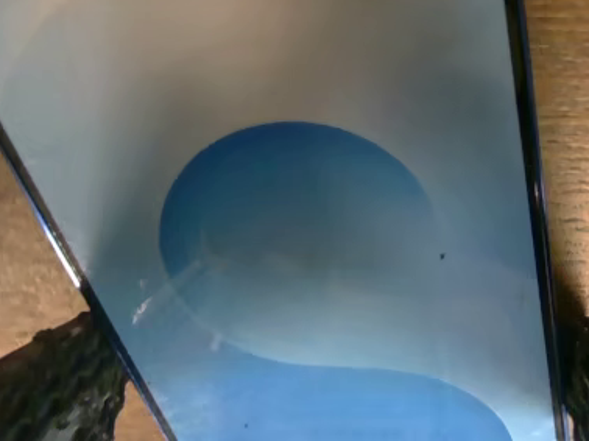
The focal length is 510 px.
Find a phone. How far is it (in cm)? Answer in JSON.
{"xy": [243, 72], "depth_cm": 6.9}
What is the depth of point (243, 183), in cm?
7.5
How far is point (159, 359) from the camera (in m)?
0.09
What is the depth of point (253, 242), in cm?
7.9
